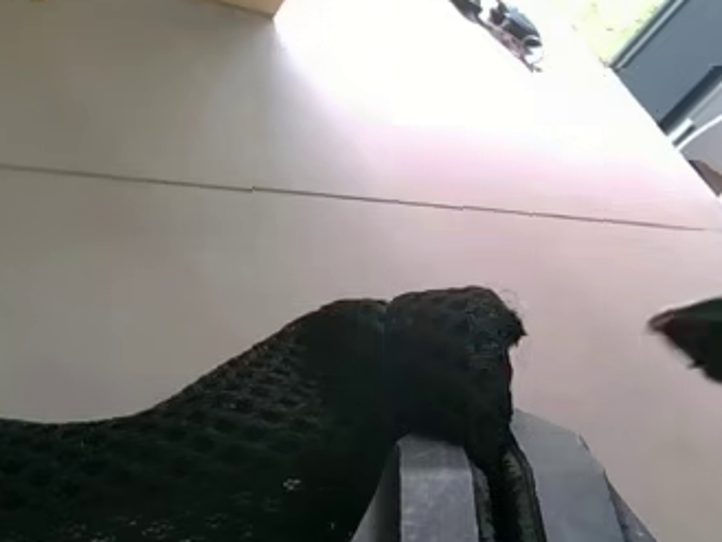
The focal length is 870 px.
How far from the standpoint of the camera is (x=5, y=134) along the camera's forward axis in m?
0.26

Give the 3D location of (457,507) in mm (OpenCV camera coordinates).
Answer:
(8, 21, 73)

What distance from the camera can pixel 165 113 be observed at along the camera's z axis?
312 mm

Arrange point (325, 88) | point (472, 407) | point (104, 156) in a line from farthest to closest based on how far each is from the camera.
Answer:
point (325, 88), point (104, 156), point (472, 407)

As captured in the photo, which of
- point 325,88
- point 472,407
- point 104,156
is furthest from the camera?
point 325,88

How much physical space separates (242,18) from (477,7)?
277 mm

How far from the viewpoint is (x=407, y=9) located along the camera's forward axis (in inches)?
21.44

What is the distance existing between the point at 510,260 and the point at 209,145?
15.1 centimetres

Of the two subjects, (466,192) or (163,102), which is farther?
(466,192)

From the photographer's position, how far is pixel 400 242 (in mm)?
349

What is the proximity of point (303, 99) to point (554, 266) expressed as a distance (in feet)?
0.47

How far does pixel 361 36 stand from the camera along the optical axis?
0.47 meters

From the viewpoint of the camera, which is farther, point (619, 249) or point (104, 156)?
point (619, 249)

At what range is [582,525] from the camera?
7.1 cm

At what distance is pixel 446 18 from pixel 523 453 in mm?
532

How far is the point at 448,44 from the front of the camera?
548mm

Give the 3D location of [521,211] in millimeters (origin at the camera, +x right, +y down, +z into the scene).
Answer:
(81, -29, 439)

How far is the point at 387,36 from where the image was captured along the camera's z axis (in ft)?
1.62

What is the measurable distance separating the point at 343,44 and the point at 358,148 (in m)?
0.09

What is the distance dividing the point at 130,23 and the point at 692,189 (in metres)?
0.47

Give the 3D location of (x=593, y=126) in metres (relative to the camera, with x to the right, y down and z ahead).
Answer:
(0.165, -0.102, 0.619)

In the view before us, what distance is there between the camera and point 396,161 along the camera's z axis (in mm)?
394

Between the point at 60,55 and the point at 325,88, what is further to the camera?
the point at 325,88
